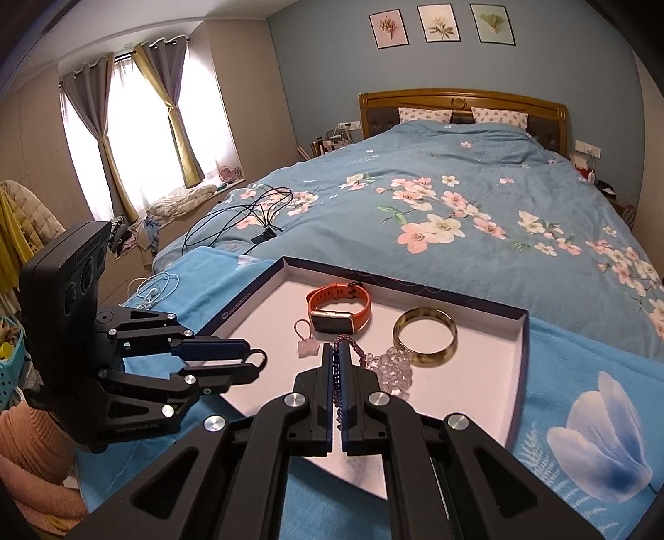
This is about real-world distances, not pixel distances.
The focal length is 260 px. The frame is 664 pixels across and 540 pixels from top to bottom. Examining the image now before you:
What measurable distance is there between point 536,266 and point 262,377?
48.4 centimetres

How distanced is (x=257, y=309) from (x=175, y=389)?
0.622 feet

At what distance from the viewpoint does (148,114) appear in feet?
4.92

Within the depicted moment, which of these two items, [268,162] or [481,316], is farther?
[268,162]

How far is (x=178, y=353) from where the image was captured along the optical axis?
15.7 centimetres

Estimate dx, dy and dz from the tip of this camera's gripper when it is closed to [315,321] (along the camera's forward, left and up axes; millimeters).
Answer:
(120, 18, 3)

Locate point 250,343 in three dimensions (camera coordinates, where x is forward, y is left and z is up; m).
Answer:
(0.264, 0.090, -0.061)

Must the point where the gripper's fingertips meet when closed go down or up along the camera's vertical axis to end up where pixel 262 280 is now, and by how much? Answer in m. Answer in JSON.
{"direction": "up", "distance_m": 0.046}

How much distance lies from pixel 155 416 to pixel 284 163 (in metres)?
2.92

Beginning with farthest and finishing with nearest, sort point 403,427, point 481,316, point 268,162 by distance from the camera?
point 268,162 → point 481,316 → point 403,427

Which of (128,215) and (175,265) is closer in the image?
(175,265)

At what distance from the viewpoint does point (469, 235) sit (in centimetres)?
45.4

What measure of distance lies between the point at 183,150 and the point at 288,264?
244.2cm

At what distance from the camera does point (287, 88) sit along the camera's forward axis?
2.18 m

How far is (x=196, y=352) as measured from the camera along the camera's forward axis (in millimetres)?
164

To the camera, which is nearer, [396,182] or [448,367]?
[448,367]

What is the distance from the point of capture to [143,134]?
1.55 metres

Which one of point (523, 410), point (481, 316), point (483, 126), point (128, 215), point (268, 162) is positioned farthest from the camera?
point (268, 162)

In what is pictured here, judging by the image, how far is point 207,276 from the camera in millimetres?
395

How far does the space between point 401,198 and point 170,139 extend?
2.47 meters

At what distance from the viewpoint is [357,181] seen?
30.69 inches

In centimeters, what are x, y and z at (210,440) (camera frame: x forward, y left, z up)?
(5.7, 3.5, -4.3)

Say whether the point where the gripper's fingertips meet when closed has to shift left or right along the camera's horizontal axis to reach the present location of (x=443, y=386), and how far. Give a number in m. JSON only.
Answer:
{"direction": "right", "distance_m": 0.089}

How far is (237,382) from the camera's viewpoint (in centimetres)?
15.7

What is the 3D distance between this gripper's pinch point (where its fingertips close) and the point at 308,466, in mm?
102

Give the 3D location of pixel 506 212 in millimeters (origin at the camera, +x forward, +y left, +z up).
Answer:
(576, -490, 212)

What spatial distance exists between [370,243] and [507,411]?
1.259ft
